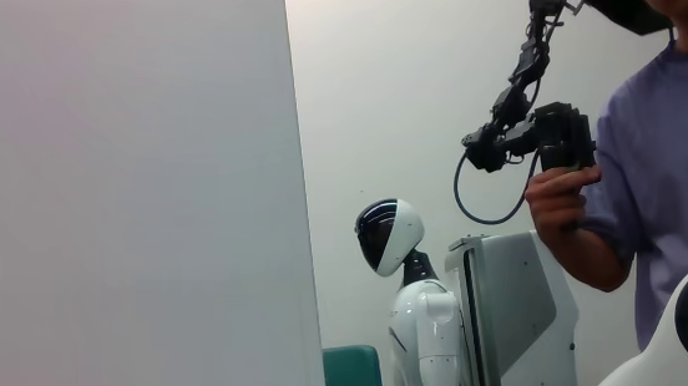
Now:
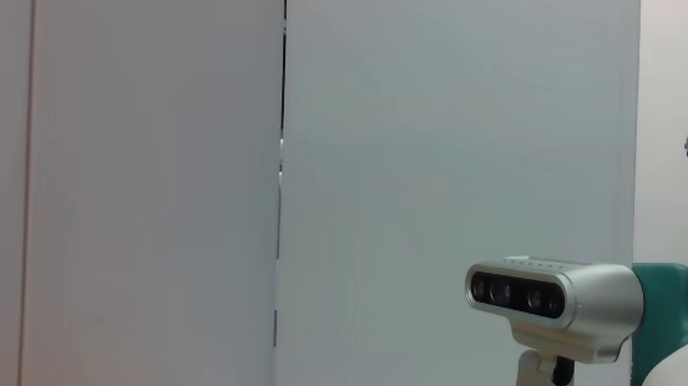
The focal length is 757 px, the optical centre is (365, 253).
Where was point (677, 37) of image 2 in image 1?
[334, 126]
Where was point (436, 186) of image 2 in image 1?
[97, 331]
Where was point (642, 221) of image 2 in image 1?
[326, 300]
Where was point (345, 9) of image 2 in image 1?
out of view
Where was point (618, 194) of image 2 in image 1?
[303, 319]
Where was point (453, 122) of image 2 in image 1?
[109, 255]
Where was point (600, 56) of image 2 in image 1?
[265, 174]
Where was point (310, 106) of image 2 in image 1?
out of view
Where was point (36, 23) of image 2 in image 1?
out of view
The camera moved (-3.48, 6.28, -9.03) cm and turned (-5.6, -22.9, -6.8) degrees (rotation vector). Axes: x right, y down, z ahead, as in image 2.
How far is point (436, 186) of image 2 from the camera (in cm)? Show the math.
In image 1: (97, 331)
Lens distortion: small
Corrected for the turn = (97, 331) rotated by (5.6, 22.9, 6.8) degrees = (407, 241)
Disparity in y = 241 - 186 = 55 px
Pixels from centre = 241 - 253 = -12 px
Depth = (focal length * move down - pixels from centre * move ahead) / disparity = (757 * 6.28 - (-12) * (-9.03)) / 55 = (4753.96 - 108.36) / 55 = 4645.6 / 55 = 84.5 cm
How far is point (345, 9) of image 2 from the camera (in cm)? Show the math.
In image 1: out of view, so can't triangulate
Depth ~ 87.8 cm
